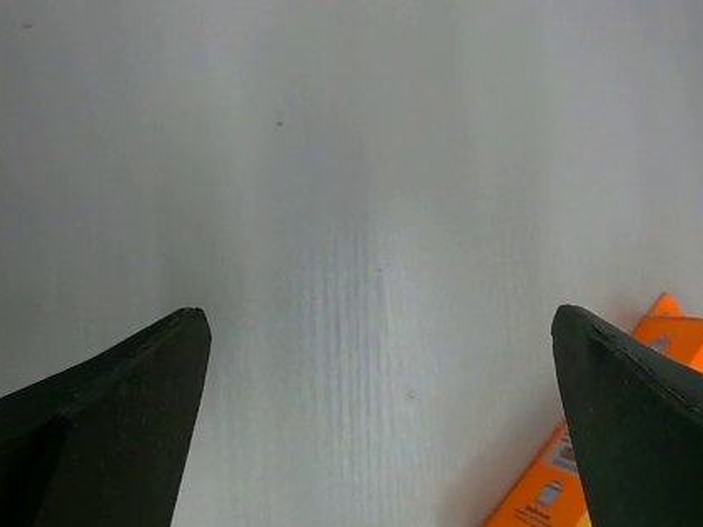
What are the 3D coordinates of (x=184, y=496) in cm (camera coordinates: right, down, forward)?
(-5.6, 7.8, 22.2)

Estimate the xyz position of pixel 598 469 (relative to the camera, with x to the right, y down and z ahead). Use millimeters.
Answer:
(44, 37, 116)

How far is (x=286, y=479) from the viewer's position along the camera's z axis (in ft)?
0.77

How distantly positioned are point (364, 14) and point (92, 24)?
0.10 meters

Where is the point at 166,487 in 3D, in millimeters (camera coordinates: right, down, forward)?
(-35, 42, 125)

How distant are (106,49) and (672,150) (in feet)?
0.83

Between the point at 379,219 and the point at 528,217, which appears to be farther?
the point at 528,217

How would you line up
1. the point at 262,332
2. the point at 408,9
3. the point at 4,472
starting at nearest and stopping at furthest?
the point at 4,472, the point at 262,332, the point at 408,9

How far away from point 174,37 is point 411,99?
9.1cm

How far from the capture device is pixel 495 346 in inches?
10.55

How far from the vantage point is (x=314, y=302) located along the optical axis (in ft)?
0.78

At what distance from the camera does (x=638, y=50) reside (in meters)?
0.30

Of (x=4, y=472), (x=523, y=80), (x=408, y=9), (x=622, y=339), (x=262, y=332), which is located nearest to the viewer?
(x=4, y=472)

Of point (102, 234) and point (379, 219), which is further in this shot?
point (379, 219)

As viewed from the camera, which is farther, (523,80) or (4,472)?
(523,80)

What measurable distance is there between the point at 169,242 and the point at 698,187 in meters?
0.25

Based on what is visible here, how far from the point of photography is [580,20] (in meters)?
0.29

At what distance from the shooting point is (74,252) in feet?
0.69

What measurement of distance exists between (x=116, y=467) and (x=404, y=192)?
0.561 feet

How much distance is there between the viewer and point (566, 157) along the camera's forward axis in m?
0.28

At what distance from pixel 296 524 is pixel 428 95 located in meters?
0.17

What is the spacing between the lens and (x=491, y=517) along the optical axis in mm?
267

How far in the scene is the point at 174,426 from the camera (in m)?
0.13
